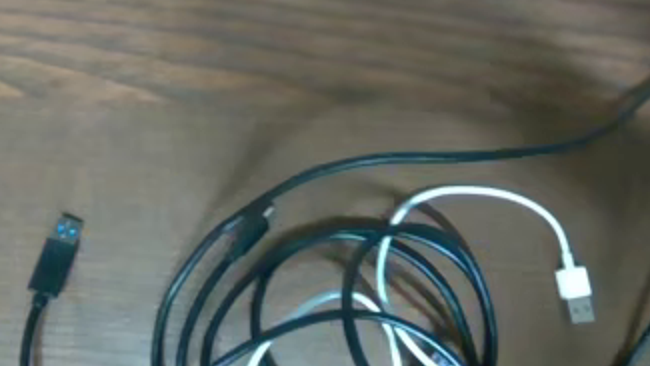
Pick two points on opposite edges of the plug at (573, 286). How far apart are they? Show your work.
Actual span: about 2.9 cm
Opposite edges: (570, 264), (580, 323)
Span in the image = sqrt((580 - 570)^2 + (323 - 264)^2) = 60 px
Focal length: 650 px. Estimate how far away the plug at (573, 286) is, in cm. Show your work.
Depth = focal length * actual span / span in the image = 650 * 2.9 / 60 = 31.4 cm
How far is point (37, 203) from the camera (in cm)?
33.0
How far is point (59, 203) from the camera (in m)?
0.329
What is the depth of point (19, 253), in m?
0.326
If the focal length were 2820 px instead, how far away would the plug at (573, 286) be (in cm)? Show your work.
Depth = focal length * actual span / span in the image = 2820 * 2.9 / 60 = 136.3 cm
